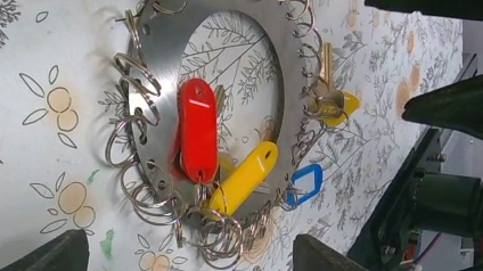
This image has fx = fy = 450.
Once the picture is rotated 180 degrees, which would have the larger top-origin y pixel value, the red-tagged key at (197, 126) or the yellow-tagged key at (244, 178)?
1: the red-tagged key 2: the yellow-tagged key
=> 1
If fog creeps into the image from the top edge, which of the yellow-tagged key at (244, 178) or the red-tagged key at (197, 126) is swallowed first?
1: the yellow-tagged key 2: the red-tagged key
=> 2
